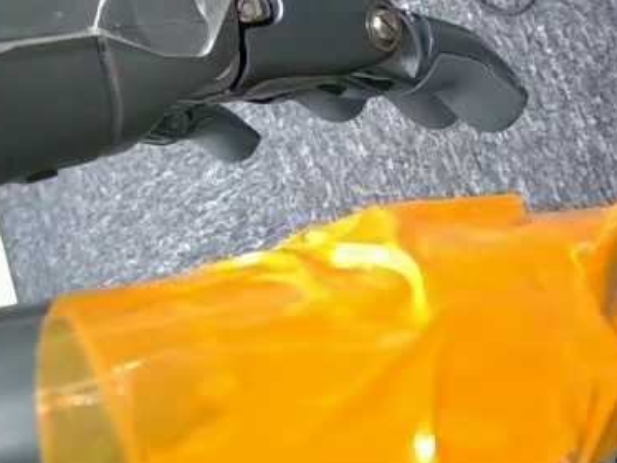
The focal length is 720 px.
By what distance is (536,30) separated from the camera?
1.936ft

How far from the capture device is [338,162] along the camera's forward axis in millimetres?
725

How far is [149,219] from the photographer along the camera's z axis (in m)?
0.912

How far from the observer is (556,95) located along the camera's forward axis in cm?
58.3

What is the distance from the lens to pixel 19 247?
110.5 centimetres

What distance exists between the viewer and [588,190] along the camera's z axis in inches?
22.55

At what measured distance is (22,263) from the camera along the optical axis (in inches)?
43.52
